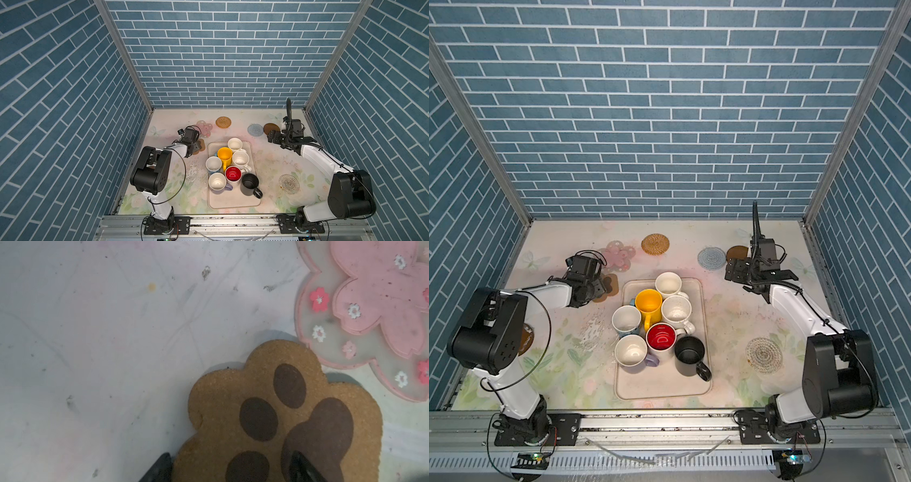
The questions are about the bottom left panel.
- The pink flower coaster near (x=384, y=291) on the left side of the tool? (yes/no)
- no
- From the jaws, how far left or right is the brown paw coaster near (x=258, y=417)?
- About 17 mm to the right.
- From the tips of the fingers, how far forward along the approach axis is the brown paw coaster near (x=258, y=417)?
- 18 mm along the approach axis.
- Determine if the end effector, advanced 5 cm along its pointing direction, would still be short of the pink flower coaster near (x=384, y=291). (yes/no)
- yes
